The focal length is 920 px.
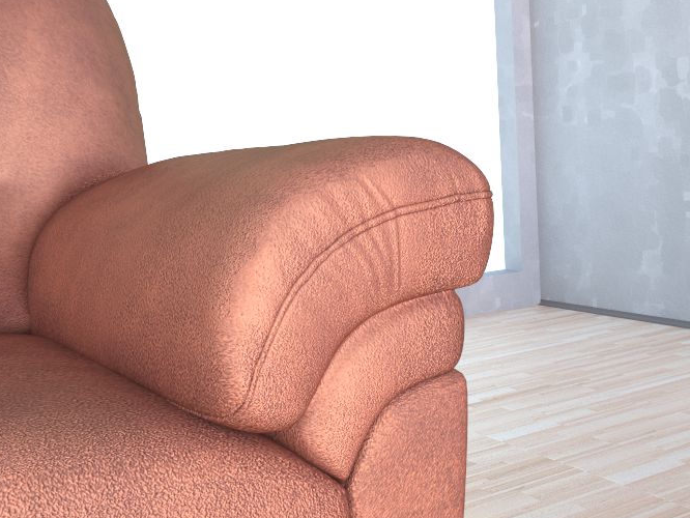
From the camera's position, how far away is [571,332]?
2993 millimetres

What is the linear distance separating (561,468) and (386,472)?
108 cm

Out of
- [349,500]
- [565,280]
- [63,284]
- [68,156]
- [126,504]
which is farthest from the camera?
[565,280]

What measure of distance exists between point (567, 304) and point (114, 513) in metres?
2.96

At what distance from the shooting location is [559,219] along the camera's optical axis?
3.41 meters

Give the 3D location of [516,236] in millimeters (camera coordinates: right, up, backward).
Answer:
(656, 85, -3495)

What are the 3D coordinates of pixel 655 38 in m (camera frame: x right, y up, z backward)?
(1.01, 0.72, -2.94)

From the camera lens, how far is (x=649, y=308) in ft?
10.1

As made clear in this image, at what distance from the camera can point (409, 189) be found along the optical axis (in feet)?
2.44

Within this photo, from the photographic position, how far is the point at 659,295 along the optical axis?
120 inches

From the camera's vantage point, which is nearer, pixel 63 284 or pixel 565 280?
pixel 63 284

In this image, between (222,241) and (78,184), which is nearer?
(222,241)

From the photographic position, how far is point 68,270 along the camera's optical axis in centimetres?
102

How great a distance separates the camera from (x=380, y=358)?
747 mm

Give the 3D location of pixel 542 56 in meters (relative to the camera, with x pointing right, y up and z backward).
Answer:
(0.74, 0.76, -3.39)

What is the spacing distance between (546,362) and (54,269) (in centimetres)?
180

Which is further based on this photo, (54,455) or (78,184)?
(78,184)

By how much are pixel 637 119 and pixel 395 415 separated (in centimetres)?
253

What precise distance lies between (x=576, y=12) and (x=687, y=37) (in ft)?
1.63

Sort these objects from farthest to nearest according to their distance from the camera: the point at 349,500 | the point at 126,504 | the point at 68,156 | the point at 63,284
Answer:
the point at 68,156
the point at 63,284
the point at 349,500
the point at 126,504

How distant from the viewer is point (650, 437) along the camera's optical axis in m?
1.89

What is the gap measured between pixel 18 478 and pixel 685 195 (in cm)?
266

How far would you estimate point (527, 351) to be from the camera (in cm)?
274
